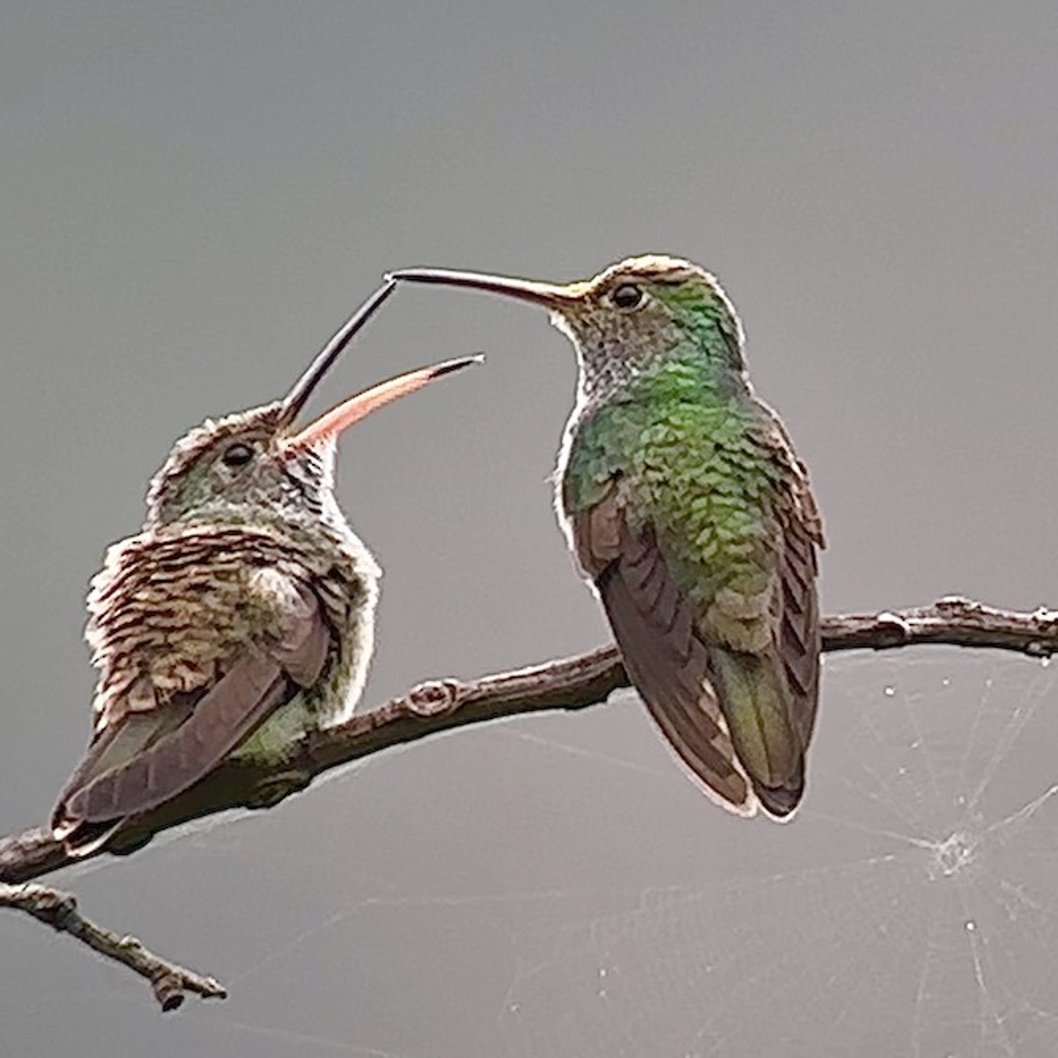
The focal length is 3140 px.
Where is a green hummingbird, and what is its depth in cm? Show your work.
Position in the image: (230, 602)
Endpoints: (83, 854), (390, 284)
Span in the image = sqrt((390 - 83)^2 + (854 - 284)^2) = 647 px
True span: about 8.8 cm
Depth = focal length * true span / span in the image = 3140 * 8.8 / 647 = 42.7 cm
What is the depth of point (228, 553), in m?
0.44
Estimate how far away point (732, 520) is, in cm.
41.4
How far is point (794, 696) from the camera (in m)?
0.38
